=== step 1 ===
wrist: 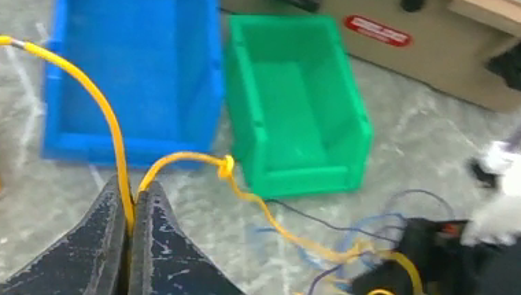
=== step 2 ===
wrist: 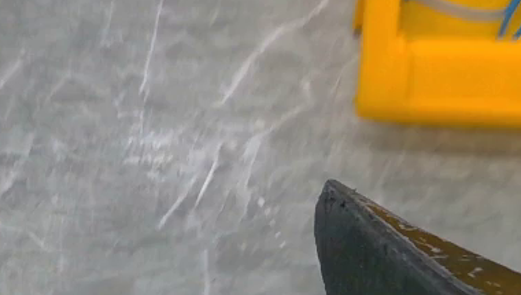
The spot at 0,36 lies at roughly 0.258m from the camera.
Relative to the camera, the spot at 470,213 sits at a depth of 0.222m.
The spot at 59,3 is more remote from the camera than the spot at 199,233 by 0.045m.
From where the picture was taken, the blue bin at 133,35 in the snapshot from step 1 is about 0.636m away.
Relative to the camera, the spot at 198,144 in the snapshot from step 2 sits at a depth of 0.234m.
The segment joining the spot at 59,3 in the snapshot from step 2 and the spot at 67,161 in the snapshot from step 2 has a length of 0.082m.
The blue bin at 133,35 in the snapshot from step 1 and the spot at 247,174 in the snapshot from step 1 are 0.204m apart.
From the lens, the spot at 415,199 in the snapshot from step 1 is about 0.686m away.
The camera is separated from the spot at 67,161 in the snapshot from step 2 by 0.232m.
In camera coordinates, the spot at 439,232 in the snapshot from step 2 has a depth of 0.219m.
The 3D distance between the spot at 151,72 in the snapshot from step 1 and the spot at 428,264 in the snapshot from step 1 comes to 0.329m.
